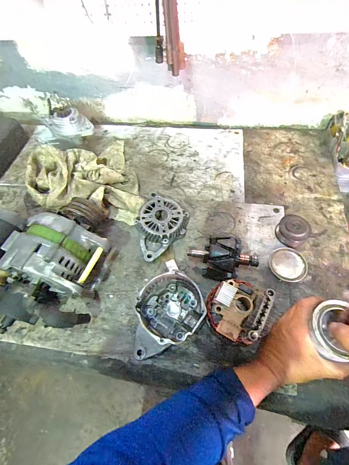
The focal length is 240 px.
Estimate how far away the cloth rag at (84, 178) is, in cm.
64.8
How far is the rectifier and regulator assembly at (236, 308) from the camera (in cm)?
40.8
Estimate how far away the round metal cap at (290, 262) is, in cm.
52.3
